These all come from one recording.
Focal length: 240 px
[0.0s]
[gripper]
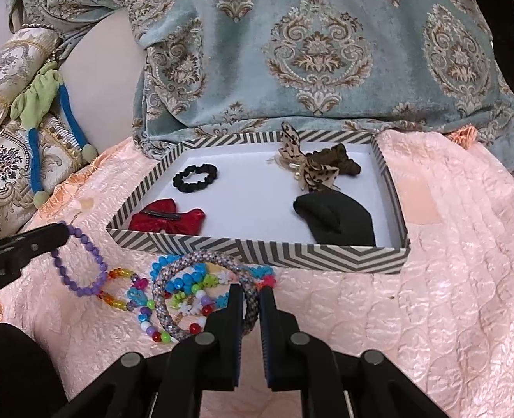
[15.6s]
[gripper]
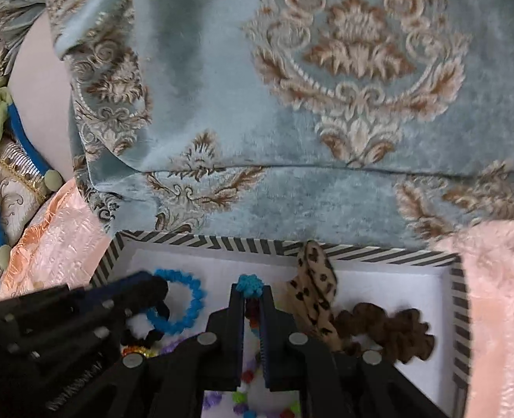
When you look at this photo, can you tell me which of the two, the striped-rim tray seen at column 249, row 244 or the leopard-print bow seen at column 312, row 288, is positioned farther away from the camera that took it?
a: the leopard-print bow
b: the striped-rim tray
b: the striped-rim tray
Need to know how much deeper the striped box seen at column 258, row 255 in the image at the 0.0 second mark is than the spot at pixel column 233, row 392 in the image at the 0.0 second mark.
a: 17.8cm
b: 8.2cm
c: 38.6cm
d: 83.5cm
b: 8.2cm
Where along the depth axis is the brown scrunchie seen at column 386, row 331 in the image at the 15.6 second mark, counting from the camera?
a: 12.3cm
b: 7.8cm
a: 12.3cm
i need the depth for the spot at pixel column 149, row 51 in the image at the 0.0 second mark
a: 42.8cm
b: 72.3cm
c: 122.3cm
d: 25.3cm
a: 42.8cm
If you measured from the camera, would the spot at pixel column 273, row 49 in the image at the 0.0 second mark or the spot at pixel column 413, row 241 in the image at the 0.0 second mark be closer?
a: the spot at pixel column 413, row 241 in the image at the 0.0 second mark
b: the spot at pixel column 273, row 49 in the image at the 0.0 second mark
a: the spot at pixel column 413, row 241 in the image at the 0.0 second mark
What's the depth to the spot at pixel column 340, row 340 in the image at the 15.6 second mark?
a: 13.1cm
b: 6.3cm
a: 13.1cm
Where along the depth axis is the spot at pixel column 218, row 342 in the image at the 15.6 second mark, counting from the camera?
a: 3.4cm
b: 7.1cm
b: 7.1cm
